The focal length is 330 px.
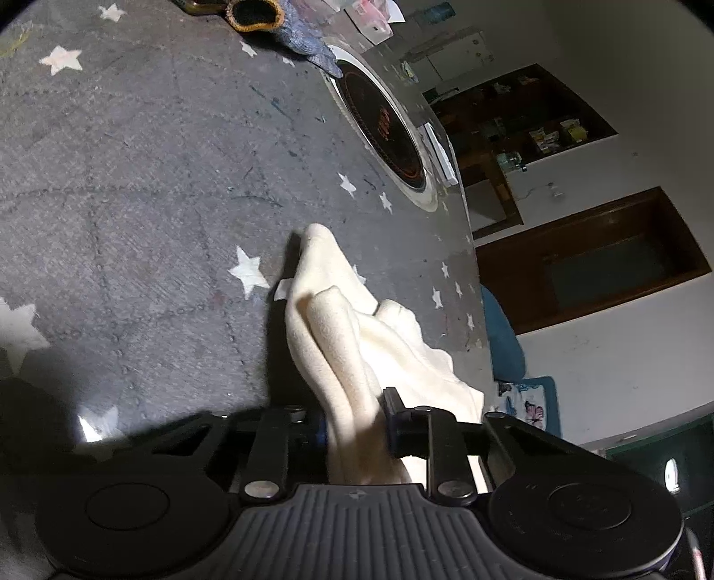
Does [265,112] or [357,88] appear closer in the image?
[265,112]

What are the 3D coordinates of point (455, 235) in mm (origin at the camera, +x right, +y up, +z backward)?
(164, 132, -537)

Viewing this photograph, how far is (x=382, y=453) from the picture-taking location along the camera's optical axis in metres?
0.119

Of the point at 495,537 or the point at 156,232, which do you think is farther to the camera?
the point at 156,232

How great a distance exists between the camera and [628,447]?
5.416 feet

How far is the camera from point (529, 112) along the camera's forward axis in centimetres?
310.7

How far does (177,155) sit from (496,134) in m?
4.546

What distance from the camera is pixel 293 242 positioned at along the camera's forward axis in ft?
0.612

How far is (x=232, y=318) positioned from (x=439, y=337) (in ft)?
0.798

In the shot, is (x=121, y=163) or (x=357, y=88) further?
(x=357, y=88)

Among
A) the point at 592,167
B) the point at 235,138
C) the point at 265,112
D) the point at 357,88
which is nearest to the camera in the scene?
the point at 235,138

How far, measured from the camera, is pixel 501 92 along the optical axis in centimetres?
350.1

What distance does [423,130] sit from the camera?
2.072 ft

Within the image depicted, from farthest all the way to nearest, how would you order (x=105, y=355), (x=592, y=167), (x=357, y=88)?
(x=592, y=167), (x=357, y=88), (x=105, y=355)

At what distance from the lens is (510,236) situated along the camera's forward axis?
7.816 feet

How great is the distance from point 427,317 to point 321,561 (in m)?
0.298

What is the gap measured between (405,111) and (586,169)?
103.29 inches

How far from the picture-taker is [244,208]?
0.526 ft

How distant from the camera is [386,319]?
8.47 inches

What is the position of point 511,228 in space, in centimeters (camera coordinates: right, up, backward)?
(124.2, 69.7, -244.2)

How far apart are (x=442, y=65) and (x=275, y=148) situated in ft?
14.931

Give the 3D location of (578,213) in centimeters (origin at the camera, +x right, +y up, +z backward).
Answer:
(169.8, 77.6, -207.4)

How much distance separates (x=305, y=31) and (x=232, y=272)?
1.025ft
